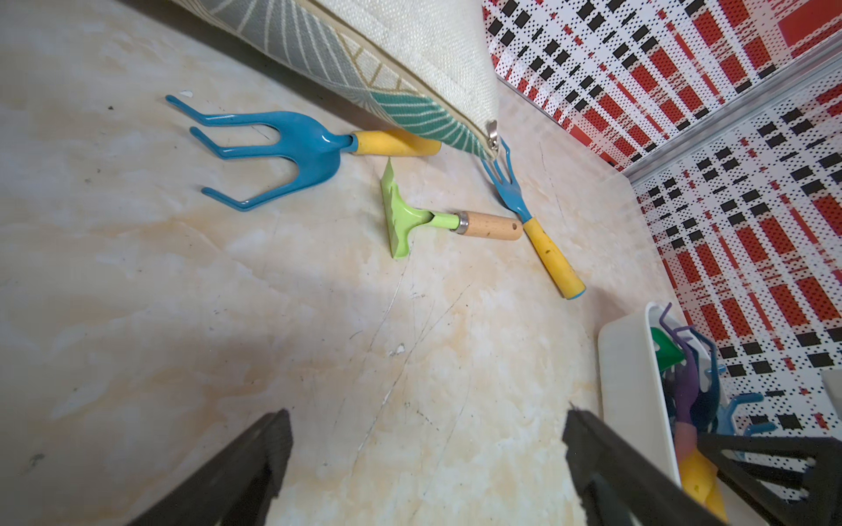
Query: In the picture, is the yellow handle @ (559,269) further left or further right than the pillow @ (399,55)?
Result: right
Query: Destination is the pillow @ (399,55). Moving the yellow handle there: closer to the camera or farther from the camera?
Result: closer
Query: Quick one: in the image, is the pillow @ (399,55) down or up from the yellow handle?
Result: up
